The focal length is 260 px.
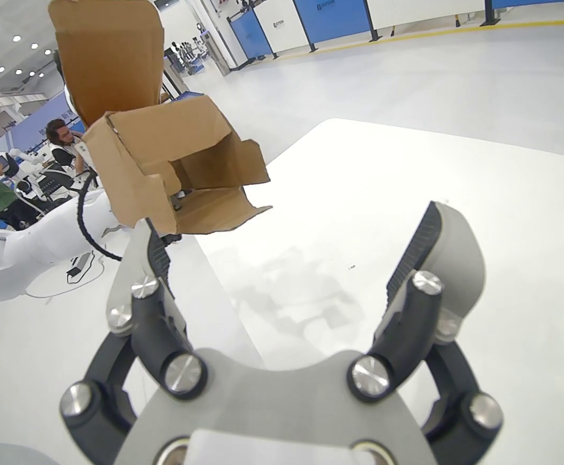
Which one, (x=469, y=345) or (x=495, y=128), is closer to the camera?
(x=469, y=345)

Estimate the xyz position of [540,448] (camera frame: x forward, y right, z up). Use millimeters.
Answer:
(239, 249, -211)

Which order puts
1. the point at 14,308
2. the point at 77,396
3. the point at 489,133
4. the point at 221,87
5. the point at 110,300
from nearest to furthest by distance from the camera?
the point at 77,396 < the point at 110,300 < the point at 489,133 < the point at 14,308 < the point at 221,87

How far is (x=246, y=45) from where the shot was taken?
494.3 centimetres

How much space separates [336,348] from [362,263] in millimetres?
146

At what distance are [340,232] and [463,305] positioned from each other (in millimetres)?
440

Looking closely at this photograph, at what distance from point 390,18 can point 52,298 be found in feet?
16.058

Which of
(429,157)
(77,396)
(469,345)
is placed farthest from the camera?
(429,157)

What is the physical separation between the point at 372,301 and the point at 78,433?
1.301ft

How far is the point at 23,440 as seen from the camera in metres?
1.439

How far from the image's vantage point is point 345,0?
3.037 metres

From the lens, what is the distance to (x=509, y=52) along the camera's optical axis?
1798 mm

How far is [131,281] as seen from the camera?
0.294ft

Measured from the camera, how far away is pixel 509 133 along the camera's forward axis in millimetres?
1351

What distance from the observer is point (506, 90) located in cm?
156.4

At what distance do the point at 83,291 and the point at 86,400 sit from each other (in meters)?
2.843

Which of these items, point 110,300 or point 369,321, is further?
point 369,321

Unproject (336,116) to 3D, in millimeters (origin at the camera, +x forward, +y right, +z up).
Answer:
(2245, 525, 1050)

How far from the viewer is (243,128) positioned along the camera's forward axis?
3014 mm

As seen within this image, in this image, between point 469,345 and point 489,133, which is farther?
point 489,133

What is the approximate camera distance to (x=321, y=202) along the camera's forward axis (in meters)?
0.590

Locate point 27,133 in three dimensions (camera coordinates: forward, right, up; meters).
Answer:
(3.910, -4.452, 1.699)

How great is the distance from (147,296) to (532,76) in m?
2.493
